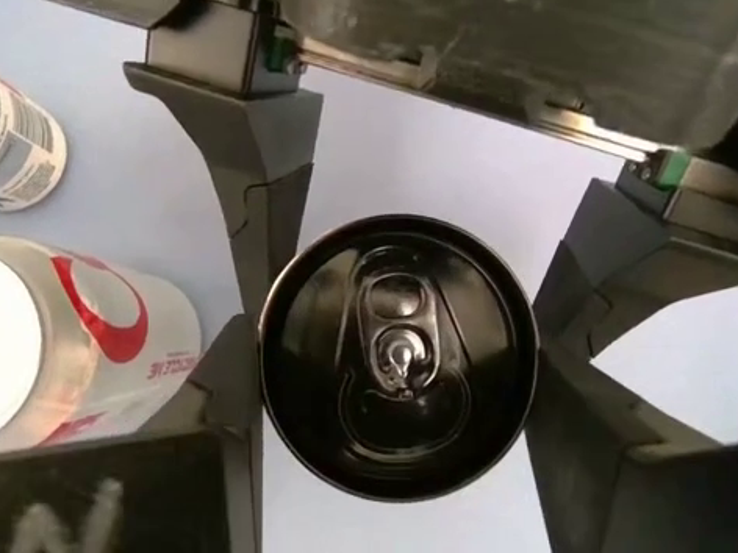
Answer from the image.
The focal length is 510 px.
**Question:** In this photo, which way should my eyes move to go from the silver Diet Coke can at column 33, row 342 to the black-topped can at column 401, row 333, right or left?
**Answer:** right

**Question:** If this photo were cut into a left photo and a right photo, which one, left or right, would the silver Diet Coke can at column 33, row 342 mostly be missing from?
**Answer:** right

